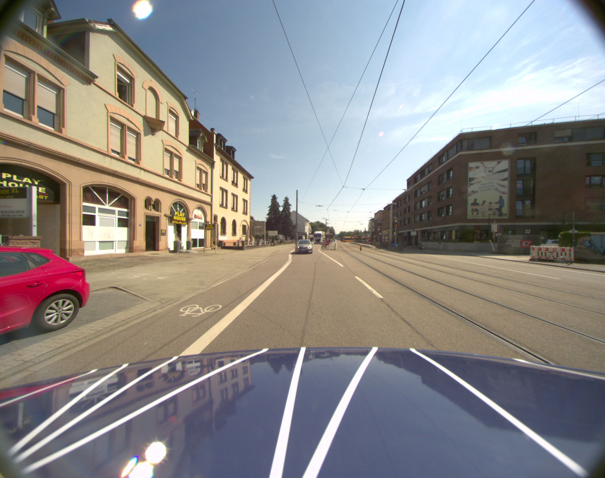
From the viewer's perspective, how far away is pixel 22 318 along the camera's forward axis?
10.4 ft

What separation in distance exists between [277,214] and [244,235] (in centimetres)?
4144

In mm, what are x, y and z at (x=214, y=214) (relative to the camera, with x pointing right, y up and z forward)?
(-9638, 2941, 22987)

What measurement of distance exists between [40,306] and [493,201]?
138 feet

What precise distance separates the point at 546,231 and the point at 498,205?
24.5 feet

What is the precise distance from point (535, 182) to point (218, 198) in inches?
1652

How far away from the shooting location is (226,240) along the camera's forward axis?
84.9ft

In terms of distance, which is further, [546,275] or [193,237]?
[193,237]

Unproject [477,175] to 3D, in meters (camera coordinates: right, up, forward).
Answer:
(25.33, 9.55, 30.92)

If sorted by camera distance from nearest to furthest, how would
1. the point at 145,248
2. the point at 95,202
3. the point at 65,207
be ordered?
the point at 65,207
the point at 95,202
the point at 145,248

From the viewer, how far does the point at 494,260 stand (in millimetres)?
17558

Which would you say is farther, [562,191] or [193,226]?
[562,191]

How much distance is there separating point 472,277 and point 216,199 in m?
22.8

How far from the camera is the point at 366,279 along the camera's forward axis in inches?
341

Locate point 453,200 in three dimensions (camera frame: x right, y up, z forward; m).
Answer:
(23.42, 6.33, 33.19)

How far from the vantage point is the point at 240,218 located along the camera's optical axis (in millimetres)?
30214

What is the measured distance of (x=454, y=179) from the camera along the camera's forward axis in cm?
3287

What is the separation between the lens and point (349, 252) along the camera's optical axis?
2548cm

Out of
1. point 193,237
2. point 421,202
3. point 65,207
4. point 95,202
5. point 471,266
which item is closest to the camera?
point 65,207

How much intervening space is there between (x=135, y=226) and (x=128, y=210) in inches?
42.0

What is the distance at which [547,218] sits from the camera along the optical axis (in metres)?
28.9

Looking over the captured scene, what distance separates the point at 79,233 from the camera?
10.6 m

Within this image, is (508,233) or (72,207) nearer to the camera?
(72,207)
